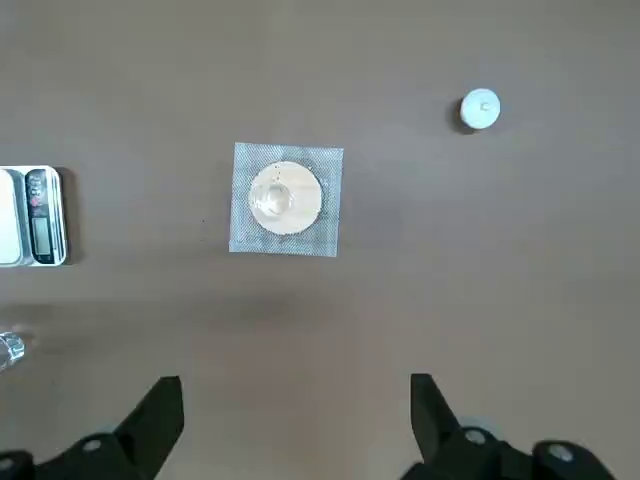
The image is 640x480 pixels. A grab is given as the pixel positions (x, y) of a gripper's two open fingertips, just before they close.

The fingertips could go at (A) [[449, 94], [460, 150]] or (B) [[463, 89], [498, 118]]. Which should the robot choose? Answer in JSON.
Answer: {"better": "B", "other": "slips"}

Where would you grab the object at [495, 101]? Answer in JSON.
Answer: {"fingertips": [[462, 90], [487, 134]]}

